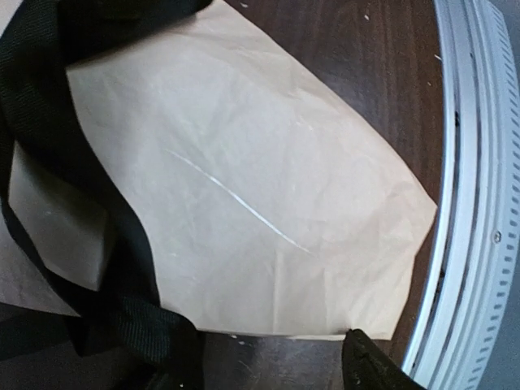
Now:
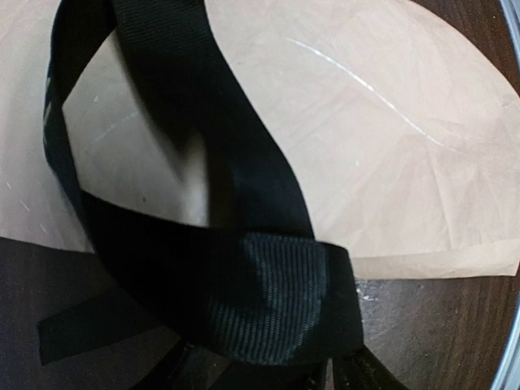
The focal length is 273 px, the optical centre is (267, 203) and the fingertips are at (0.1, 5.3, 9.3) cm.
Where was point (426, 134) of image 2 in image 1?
[281, 234]
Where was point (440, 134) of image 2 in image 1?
[297, 233]
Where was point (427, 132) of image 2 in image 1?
[284, 231]
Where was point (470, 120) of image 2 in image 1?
[337, 217]
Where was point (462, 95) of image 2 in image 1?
[337, 190]
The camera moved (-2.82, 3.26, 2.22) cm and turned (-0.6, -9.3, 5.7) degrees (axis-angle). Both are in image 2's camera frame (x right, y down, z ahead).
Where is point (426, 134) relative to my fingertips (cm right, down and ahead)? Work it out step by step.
In image 1: (281, 234)
Lens distortion: too large to triangulate
Depth by eye: about 7.3 cm
Right of the camera: about 4.9 cm
Down from the camera: about -2.2 cm
Offset = (right, down, depth) - fingertips = (4.9, -2.2, 7.3) - (0.1, 5.3, 9.3) = (4.8, -7.5, -2.0) cm
Would closing now pinch that exact spot? no
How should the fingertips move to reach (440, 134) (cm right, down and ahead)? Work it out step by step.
In image 1: (297, 233)
Lens distortion: too large to triangulate
Depth by eye: about 7.4 cm
Right of the camera: about 5.6 cm
Down from the camera: about -2.2 cm
Offset = (right, down, depth) - fingertips = (5.6, -2.2, 7.4) - (0.1, 5.3, 9.3) = (5.5, -7.5, -1.9) cm
Would closing now pinch that exact spot? no
